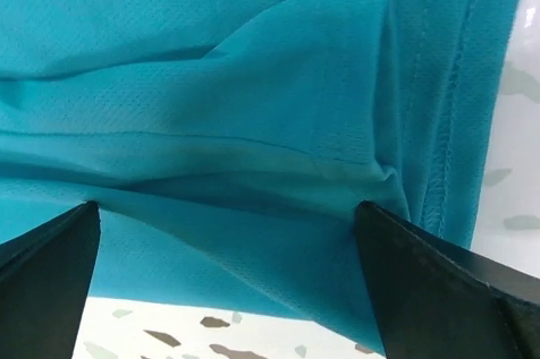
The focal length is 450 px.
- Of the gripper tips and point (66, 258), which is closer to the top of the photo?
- the gripper tips
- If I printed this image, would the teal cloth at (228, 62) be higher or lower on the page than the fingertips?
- higher
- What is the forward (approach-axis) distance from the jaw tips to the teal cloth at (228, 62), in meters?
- 0.021 m
